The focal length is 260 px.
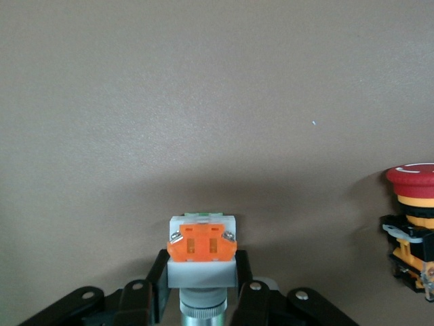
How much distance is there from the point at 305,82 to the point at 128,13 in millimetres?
118

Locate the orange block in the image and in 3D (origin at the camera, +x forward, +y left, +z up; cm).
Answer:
(201, 242), at (14.0, 1.0, -4.1)

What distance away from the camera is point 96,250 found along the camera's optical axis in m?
0.165

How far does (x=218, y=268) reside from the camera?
14.0 cm

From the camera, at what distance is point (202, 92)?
16.5 cm

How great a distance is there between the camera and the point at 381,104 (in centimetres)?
17.0

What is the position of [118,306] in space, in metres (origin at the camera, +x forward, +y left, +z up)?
(0.101, 0.039, -0.055)

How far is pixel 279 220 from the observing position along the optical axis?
0.558ft

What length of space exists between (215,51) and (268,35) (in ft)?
0.115

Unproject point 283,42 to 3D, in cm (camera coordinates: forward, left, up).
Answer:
(16.6, -4.1, 7.8)

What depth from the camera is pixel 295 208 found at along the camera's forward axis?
17.0 cm

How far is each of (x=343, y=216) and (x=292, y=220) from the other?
0.034 metres

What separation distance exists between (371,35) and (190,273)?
184 millimetres

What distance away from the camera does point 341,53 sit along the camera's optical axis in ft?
0.550

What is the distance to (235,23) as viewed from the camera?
0.164 metres
